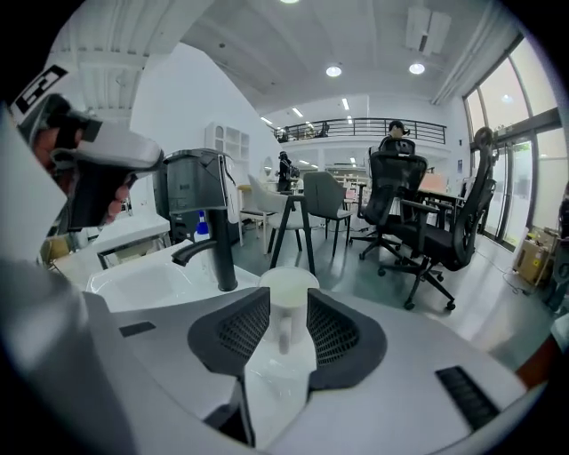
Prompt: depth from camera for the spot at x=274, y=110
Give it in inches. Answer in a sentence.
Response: Relative to the camera, the spot at x=274, y=110 sits at a depth of 219.1in.

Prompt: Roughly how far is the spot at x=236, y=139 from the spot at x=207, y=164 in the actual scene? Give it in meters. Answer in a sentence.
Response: The distance of the spot at x=236, y=139 from the spot at x=207, y=164 is about 1.895m.

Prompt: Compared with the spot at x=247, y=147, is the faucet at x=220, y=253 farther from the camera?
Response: no

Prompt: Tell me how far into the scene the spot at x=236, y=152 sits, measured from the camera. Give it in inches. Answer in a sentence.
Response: From where the picture was taken, the spot at x=236, y=152 is about 98.6in away.

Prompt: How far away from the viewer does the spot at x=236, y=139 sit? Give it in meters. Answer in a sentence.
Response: The distance between the lens and the spot at x=236, y=139 is 2.435m.

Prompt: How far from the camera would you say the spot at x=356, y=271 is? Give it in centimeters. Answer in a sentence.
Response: The spot at x=356, y=271 is at a depth of 104.7cm.

